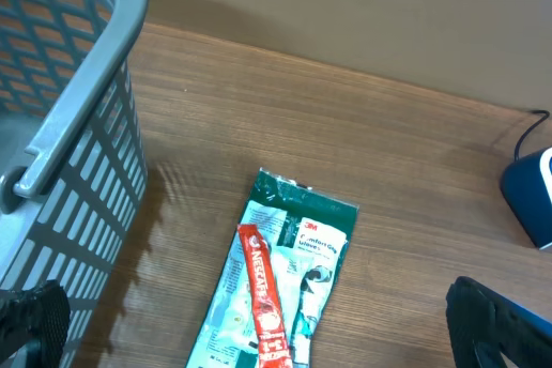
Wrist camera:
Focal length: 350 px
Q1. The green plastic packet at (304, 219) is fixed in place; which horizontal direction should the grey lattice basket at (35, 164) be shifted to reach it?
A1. right

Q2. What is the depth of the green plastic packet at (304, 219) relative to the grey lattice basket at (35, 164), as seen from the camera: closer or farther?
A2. farther

